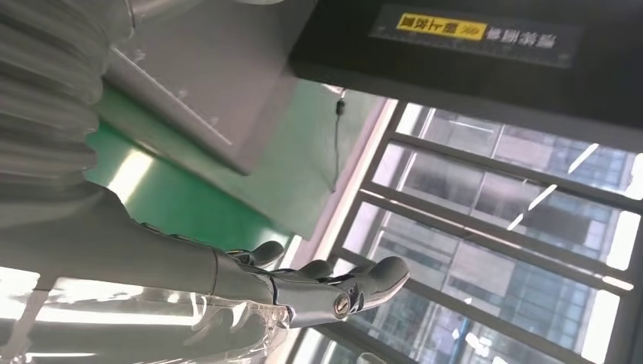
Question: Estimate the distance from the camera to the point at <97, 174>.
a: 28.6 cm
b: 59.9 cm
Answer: a

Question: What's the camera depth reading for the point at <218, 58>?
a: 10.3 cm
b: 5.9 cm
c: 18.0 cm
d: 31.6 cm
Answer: d

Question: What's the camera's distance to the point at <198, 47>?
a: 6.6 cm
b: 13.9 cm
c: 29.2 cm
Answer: c

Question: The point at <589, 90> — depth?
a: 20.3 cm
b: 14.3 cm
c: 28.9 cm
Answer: c

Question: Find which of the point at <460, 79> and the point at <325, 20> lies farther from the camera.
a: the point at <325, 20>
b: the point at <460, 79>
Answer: a

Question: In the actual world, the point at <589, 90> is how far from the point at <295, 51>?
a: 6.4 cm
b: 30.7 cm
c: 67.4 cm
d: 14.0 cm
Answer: b

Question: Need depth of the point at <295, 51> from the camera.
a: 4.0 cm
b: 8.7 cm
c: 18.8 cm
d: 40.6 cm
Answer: d

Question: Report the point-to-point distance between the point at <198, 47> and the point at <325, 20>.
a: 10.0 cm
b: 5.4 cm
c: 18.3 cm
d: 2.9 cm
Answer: c

